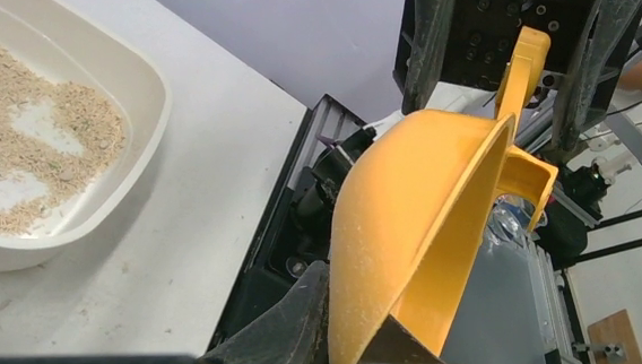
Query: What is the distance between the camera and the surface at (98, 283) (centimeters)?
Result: 43.1 centimeters
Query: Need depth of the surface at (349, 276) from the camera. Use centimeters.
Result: 8.6 centimeters
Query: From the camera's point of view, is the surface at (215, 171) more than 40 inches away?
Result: no
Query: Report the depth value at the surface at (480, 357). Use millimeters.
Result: 669 millimeters
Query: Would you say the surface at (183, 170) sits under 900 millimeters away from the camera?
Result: yes
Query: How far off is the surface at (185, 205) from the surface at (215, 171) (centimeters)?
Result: 7.2 centimeters
